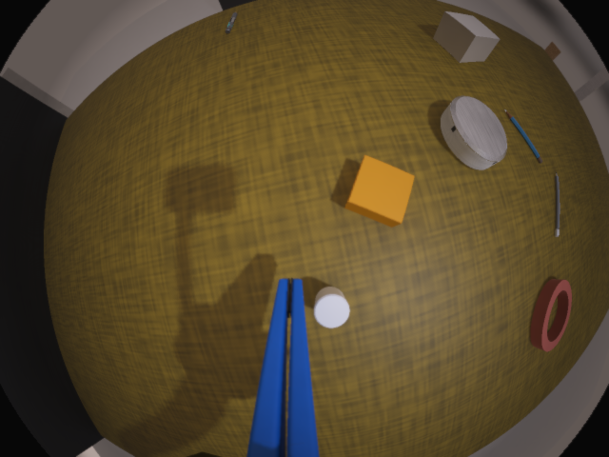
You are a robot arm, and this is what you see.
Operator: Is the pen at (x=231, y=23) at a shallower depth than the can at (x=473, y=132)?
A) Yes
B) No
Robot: B
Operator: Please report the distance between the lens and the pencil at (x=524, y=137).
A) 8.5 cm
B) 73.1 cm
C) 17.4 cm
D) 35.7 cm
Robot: C
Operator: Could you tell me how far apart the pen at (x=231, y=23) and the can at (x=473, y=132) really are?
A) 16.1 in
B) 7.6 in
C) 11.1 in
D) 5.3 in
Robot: A
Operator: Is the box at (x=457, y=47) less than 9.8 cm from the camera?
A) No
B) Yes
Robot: A
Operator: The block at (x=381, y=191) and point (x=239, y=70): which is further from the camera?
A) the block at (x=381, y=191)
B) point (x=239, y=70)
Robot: B
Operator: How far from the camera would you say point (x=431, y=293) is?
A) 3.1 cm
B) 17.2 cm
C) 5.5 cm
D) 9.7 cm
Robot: B
